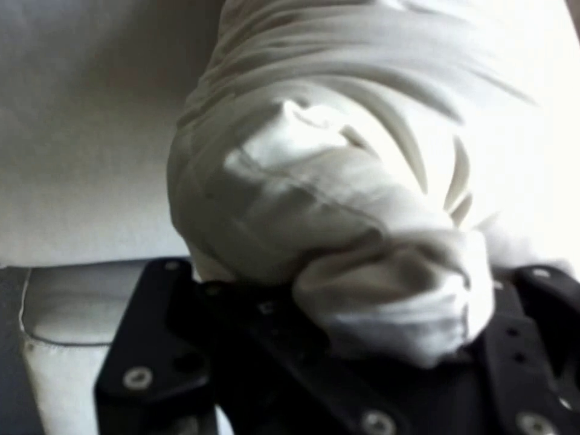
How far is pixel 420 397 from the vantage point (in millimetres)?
86

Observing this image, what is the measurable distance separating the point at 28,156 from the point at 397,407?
380 mm

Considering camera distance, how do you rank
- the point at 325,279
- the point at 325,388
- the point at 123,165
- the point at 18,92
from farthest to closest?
the point at 123,165, the point at 18,92, the point at 325,279, the point at 325,388

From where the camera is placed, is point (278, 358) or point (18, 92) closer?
point (278, 358)

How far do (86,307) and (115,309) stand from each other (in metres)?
0.034

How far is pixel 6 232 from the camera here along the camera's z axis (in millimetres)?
403

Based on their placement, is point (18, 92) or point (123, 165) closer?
point (18, 92)

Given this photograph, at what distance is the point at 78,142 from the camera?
36.3 cm

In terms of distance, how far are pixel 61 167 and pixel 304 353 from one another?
1.168 feet

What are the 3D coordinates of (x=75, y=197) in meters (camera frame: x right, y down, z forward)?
(-0.199, -0.019, 0.398)

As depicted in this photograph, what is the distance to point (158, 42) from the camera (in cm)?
33.0

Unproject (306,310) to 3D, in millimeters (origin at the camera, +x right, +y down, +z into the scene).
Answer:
(4, 21, 103)

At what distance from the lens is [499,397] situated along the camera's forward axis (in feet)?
0.251

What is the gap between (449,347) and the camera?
0.299 feet

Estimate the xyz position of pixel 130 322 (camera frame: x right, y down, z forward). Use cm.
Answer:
(-3.6, 2.4, 9.9)

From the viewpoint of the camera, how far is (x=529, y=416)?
0.073m

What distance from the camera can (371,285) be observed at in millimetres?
95

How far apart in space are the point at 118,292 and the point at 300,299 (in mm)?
448

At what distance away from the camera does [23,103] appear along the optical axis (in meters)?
0.331

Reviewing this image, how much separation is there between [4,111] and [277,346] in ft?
1.124

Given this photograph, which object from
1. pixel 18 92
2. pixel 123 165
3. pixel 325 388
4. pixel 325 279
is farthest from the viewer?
pixel 123 165

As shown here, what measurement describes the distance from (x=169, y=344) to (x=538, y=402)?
69 millimetres

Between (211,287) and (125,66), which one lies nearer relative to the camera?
(211,287)
